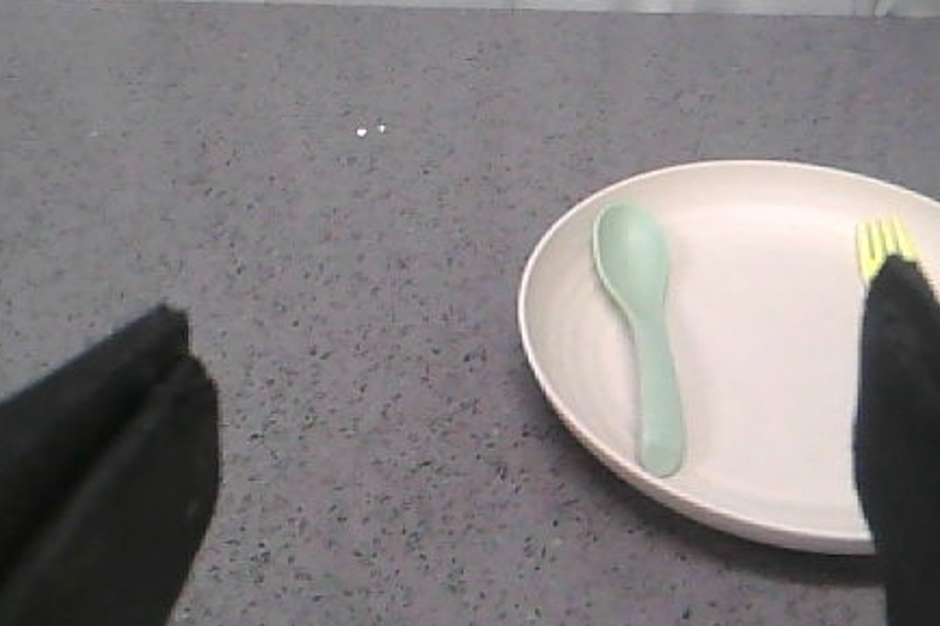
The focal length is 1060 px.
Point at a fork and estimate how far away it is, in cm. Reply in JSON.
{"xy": [884, 237], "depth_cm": 49.7}
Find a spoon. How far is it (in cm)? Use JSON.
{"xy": [629, 239], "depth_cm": 48.8}
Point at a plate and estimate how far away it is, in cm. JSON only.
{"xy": [763, 308], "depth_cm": 47.3}
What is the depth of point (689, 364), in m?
0.442
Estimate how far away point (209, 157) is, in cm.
58.4
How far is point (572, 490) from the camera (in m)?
0.386
